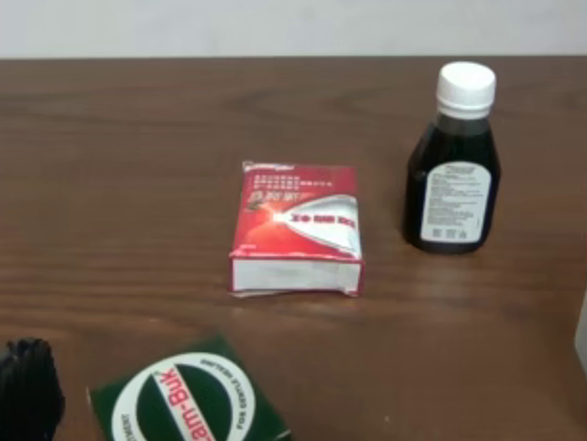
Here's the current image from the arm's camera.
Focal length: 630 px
### If the small green box at column 195, row 432 had to be moved to sit on the centre marker, should it go right or left?
A: right
B: left
A

### Trimming the picture strip by strip from its bottom, does the white cap at column 464, row 77 survive longer than the small dark bottle at column 453, row 164?
A: no
B: yes
B

### If the picture were flipped upside down, would the white cap at column 464, row 77 be below the small dark bottle at column 453, row 164?
A: yes
B: no
A

### Which would hide a smaller part of the camera image when carried close to the lens, the red box at column 299, row 222 or the white cap at column 464, row 77?
A: the red box
B: the white cap
B

